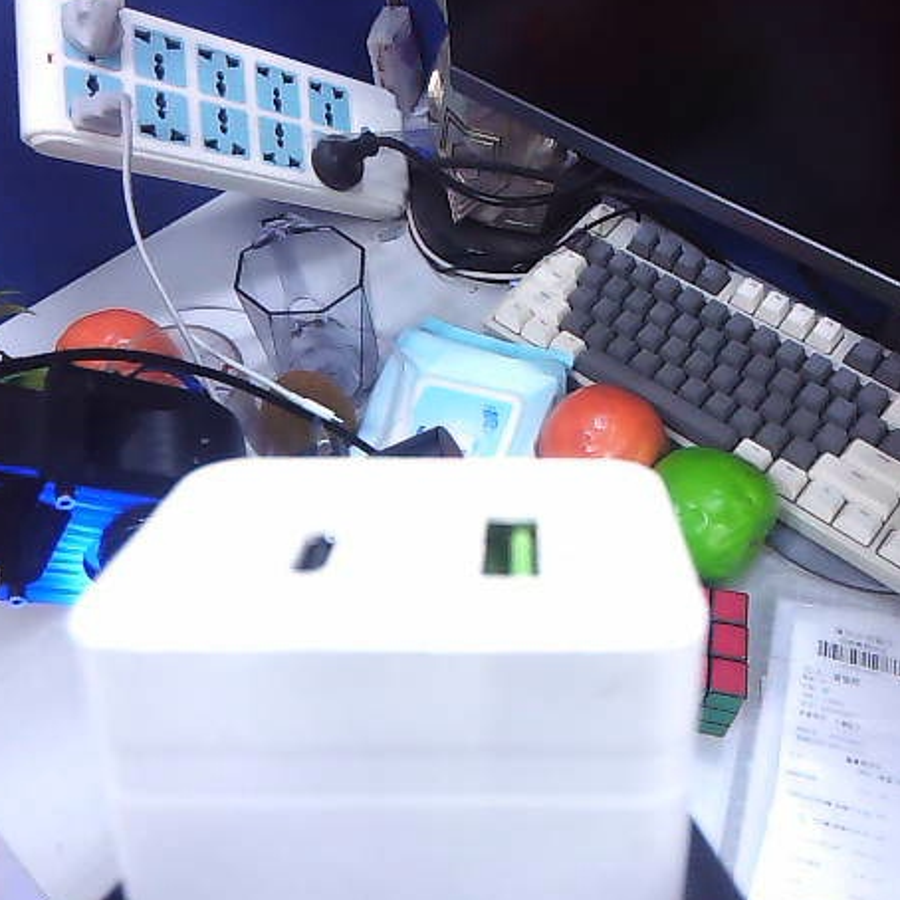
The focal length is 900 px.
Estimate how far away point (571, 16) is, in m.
0.450
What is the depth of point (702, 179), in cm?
46.3
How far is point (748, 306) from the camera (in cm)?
61.0
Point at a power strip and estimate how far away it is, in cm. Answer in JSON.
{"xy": [230, 113], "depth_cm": 61.9}
